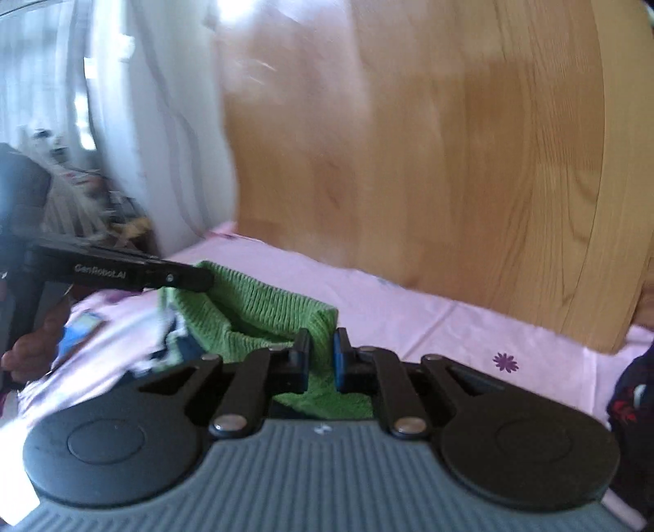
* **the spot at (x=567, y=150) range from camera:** 210mm
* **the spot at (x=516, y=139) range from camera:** 244mm
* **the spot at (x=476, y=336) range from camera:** 309mm
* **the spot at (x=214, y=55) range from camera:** 456mm
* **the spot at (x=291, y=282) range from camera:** 446mm
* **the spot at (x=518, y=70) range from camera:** 208mm
